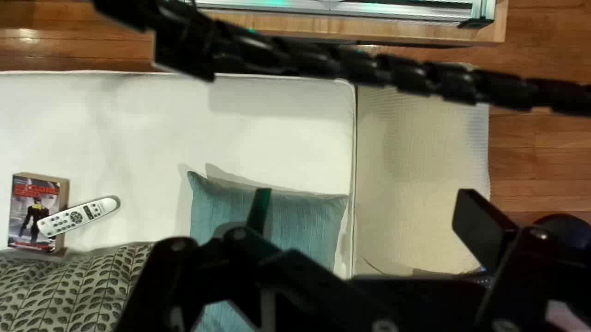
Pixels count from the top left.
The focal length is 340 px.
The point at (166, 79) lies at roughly 30.7 inches from the camera.
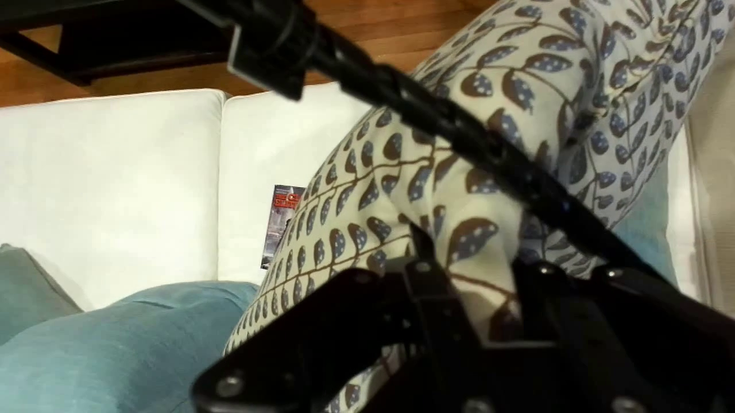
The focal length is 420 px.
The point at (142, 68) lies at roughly 65.5 inches from the camera.
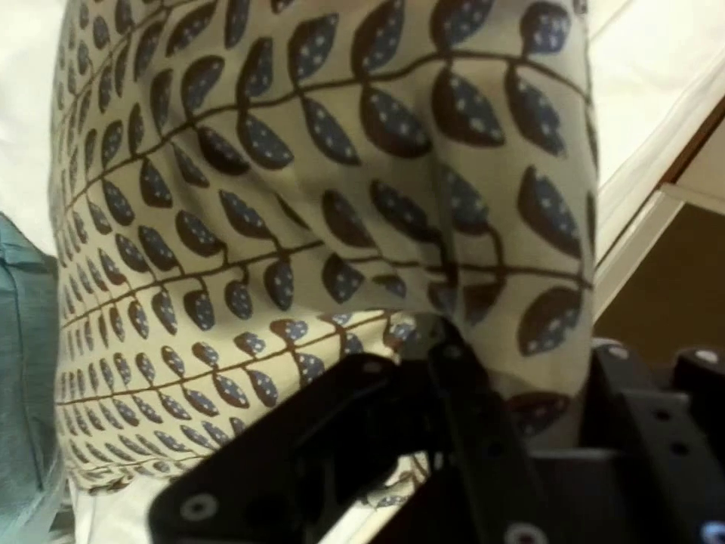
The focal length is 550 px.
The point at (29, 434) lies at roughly 18.6 inches from the camera.
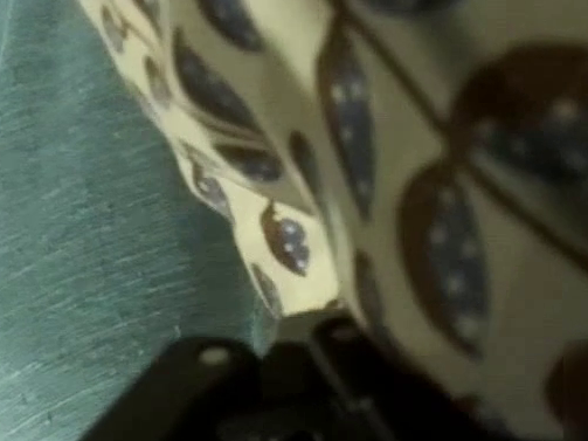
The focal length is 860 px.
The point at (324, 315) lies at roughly 5.1 inches from the camera.
